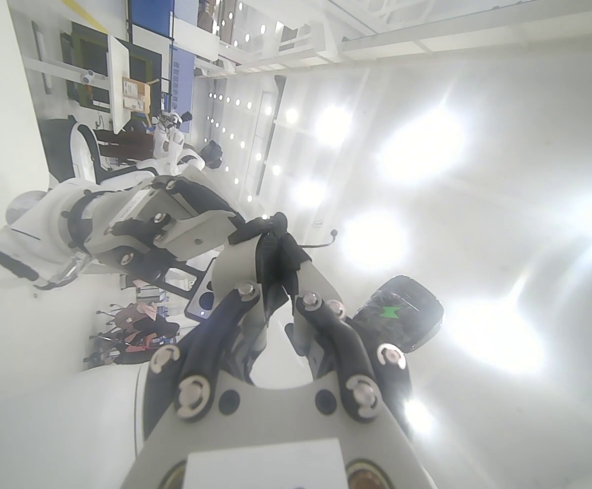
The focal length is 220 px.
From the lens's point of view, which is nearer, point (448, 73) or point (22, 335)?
point (22, 335)

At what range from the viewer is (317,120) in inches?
157.65

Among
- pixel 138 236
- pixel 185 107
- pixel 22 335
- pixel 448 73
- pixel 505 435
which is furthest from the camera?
pixel 185 107

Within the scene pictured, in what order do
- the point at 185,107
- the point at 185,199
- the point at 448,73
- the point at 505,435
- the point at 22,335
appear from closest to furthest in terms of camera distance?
the point at 185,199 → the point at 22,335 → the point at 505,435 → the point at 448,73 → the point at 185,107

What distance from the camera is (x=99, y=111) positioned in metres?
2.648

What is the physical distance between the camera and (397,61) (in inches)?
102.26

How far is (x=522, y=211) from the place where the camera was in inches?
76.33

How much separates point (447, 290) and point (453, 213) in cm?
82.0

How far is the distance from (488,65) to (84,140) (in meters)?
3.164

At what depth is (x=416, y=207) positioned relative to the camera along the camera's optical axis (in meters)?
2.669

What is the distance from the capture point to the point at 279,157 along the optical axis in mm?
5228

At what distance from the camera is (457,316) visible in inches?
87.55

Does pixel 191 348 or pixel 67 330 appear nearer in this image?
pixel 191 348

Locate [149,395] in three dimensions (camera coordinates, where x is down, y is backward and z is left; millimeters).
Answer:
(45, -65, 44)

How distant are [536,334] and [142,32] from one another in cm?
598.0

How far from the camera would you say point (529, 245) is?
193.8cm

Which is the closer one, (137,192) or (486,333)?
(137,192)

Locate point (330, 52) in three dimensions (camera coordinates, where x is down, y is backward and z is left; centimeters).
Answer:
(-241.5, -283.0, -41.9)

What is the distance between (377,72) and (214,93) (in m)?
5.579

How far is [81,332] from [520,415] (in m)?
4.400

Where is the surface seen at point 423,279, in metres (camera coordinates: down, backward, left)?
(0.409, -2.688, -1.469)

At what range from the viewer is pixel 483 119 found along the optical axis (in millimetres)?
2131

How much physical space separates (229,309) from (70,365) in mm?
3120
